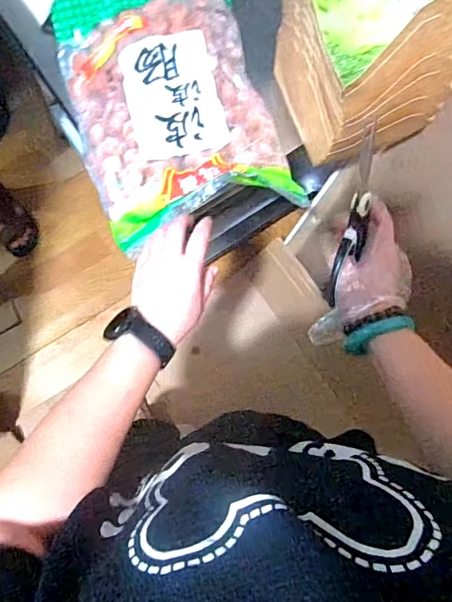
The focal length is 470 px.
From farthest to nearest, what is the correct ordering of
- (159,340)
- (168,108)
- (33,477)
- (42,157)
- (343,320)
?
(42,157) > (168,108) > (343,320) > (159,340) > (33,477)

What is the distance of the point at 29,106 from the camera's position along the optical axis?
48.15 inches

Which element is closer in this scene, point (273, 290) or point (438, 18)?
point (438, 18)

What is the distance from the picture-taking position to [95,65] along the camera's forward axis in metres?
0.593

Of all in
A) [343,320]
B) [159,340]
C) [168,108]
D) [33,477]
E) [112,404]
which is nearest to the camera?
[33,477]

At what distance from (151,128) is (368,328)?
342 millimetres

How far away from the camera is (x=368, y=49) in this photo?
528 millimetres

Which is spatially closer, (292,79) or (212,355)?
(292,79)

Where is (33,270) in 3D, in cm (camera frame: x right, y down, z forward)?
(-60.0, -9.7, 138.1)

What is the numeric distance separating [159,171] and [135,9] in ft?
0.781

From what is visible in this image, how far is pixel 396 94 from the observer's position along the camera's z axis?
51.2 cm

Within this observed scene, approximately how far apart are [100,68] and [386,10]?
349 mm

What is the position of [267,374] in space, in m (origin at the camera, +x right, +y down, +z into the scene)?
(0.109, 0.208, 1.376)

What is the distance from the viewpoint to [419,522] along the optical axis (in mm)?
244

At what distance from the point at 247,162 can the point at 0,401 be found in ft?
3.876

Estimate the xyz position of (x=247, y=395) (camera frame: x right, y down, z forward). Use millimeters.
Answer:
(54, 269, 1375)

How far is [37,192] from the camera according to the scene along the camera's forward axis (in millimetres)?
1325

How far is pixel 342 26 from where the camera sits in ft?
1.780

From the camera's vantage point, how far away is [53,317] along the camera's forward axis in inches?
55.57

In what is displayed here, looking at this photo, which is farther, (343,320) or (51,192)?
(51,192)

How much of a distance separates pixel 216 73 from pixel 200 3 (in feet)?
0.338

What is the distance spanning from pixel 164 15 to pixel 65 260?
942mm

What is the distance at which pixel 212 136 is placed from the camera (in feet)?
1.885
